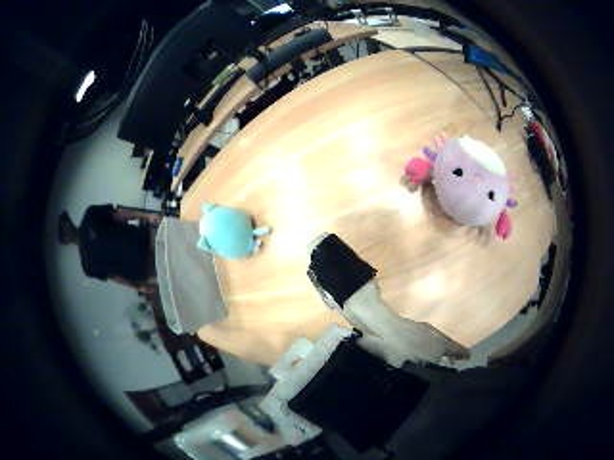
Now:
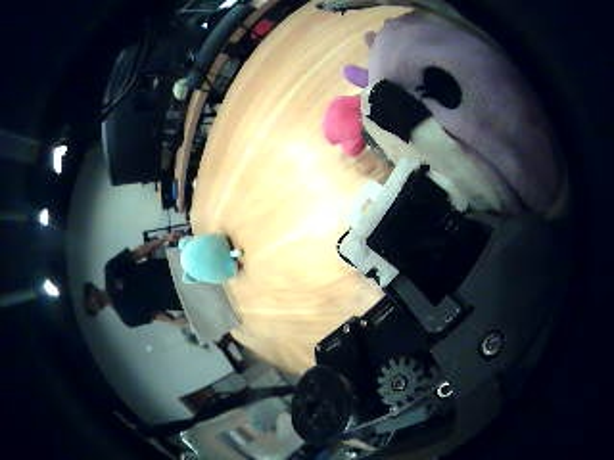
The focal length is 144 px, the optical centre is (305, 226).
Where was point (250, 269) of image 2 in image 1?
[274, 247]
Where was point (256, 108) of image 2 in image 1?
[320, 122]
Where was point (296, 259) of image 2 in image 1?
[339, 233]
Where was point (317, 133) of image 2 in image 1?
[372, 155]
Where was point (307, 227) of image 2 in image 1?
[356, 209]
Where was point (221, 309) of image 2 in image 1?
[211, 294]
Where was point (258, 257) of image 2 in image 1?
[291, 235]
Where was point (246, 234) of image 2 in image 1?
[282, 214]
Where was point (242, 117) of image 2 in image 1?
[303, 124]
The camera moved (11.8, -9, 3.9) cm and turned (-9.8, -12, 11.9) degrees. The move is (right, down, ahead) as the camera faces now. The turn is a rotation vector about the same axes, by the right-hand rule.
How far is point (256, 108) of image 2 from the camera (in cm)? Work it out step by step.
In image 1: (320, 122)
Lens distortion: too large to triangulate
Estimated depth ≈ 19.4 cm
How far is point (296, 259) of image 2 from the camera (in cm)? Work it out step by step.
In image 1: (339, 233)
Lens distortion: small
Without the rotation = (339, 233) rotated by (9.8, 12, -11.9) degrees = (372, 197)
Disparity in x = 372 − 296 = 76 px
Pixels from centre = 372 − 305 = 67 px
Depth = (focal length × move right − pixels from centre × move ahead) / disparity = (144 × 11.8 − 67 × 3.9) / 76 = (1699.2 − 261.3) / 76 = 1437.9 / 76 = 18.9 cm
